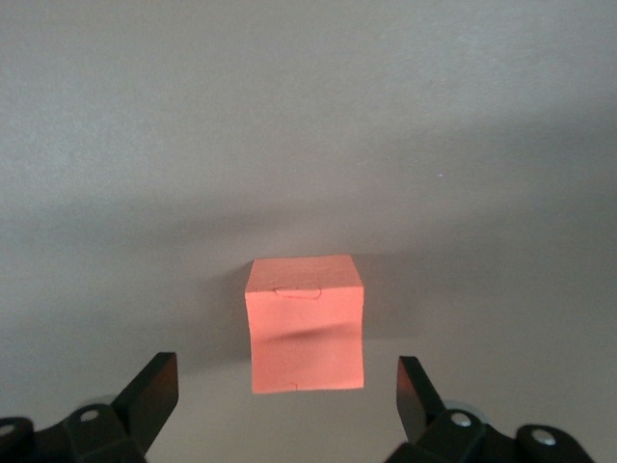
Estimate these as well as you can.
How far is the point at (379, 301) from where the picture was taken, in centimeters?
The point at (379, 301) lies at roughly 25.0 centimeters from the camera.
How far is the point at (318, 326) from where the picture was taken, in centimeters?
The point at (318, 326) lies at roughly 18.6 centimeters from the camera.
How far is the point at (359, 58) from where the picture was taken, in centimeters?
The point at (359, 58) lies at roughly 21.3 centimeters from the camera.
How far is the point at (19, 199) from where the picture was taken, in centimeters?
The point at (19, 199) lies at roughly 22.8 centimeters from the camera.
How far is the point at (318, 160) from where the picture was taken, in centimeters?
The point at (318, 160) lies at roughly 22.7 centimeters from the camera.
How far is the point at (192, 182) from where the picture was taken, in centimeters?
The point at (192, 182) lies at roughly 22.9 centimeters from the camera.
